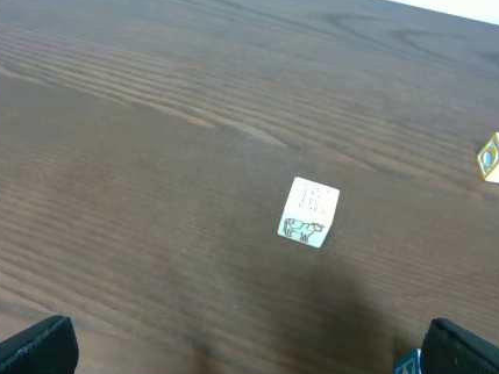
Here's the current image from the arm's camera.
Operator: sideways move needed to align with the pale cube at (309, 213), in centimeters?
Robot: 4.0 cm to the right
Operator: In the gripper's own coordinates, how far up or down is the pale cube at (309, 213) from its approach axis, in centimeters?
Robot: 3.4 cm down
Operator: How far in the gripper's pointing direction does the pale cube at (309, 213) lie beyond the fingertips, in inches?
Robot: 5.3 in
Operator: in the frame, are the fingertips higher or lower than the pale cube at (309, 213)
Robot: lower
